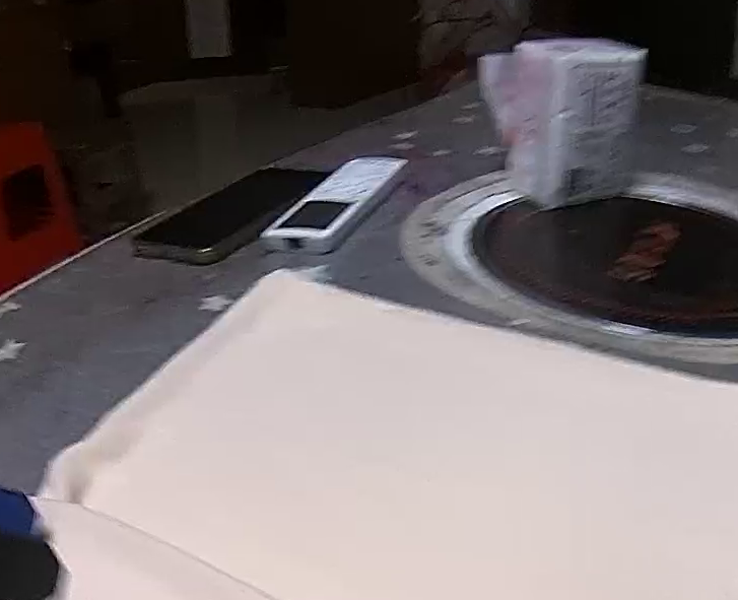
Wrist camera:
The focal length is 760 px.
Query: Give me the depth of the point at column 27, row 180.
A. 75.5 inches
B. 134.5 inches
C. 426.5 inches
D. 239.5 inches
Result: A
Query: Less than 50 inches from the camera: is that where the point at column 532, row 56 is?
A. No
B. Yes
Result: B
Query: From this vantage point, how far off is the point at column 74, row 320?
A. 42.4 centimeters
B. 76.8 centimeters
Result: A
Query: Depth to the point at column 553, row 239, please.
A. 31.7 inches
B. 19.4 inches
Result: B
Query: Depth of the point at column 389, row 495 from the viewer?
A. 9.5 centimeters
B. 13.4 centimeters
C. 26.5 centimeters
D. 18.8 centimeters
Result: C
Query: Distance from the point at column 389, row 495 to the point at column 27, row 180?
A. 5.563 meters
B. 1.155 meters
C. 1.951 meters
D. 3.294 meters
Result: C
